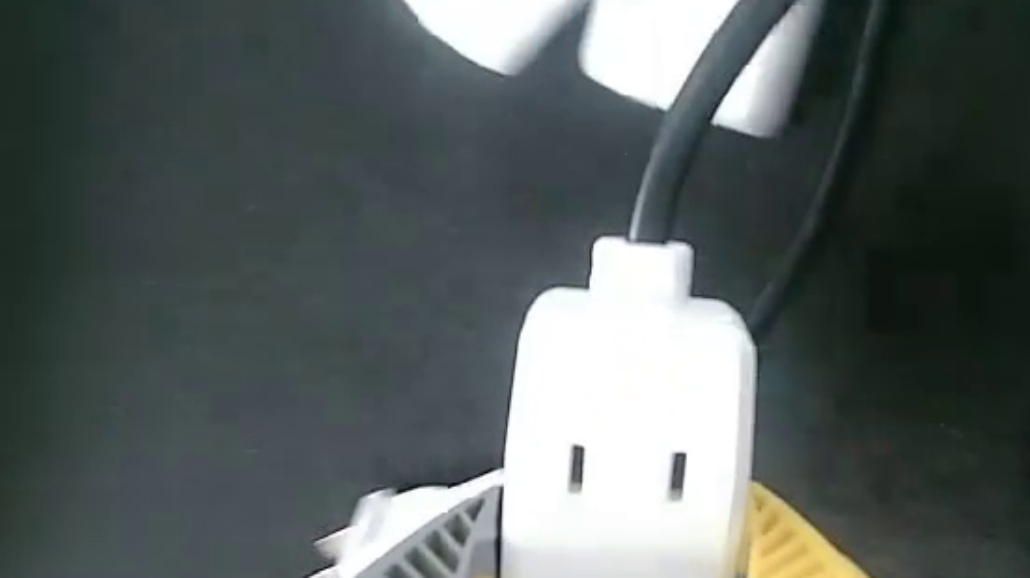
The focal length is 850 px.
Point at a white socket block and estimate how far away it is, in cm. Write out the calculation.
Pixel: (631, 401)
Opposite edges: (507, 454), (749, 472)
Apparent size = sqrt((749 - 507)^2 + (472 - 454)^2) = 243 px
Physical size ≈ 3.1 cm
Distance from the camera = focal length * physical size / apparent size = 850 * 3.1 / 243 = 10.8 cm
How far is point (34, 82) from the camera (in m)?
0.222
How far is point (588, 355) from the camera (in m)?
0.108
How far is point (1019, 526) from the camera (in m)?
0.142
